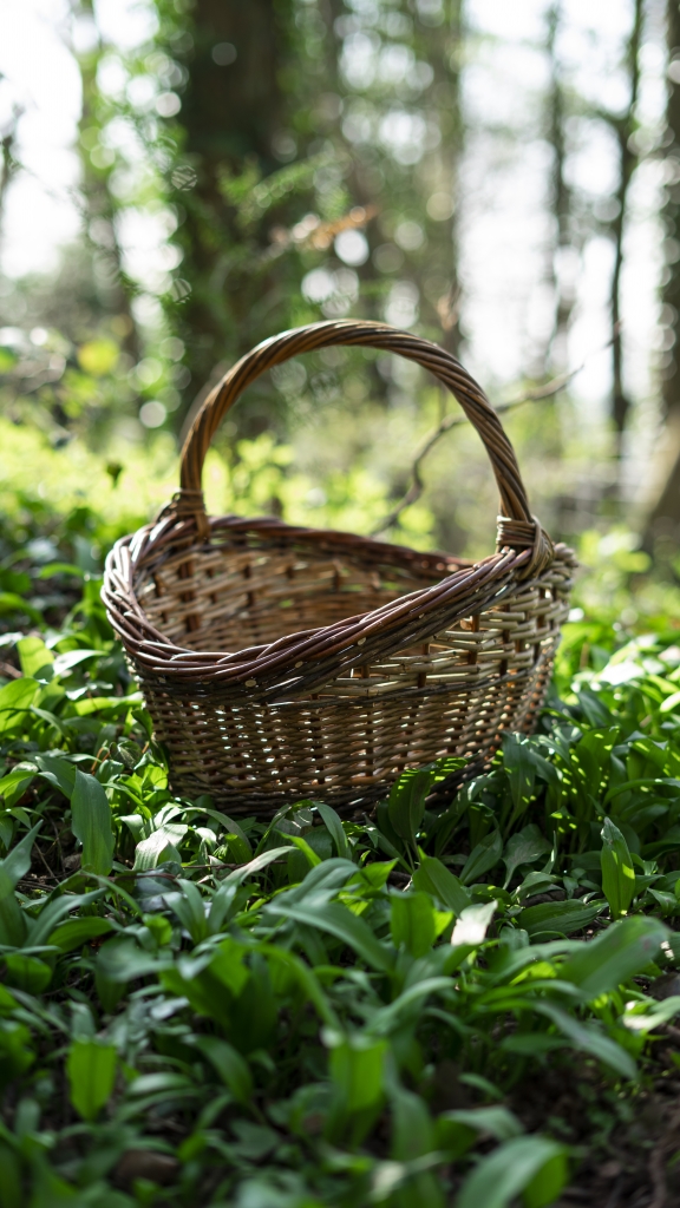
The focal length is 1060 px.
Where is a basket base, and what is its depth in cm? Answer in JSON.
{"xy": [346, 744], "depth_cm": 87.4}
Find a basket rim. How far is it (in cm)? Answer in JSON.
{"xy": [301, 645], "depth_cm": 80.2}
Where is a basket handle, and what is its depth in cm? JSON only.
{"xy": [387, 341], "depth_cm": 94.9}
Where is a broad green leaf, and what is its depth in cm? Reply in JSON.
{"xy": [339, 929], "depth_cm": 66.1}
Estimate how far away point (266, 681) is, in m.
0.819
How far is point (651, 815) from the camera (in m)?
0.929
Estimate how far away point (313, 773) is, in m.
0.883
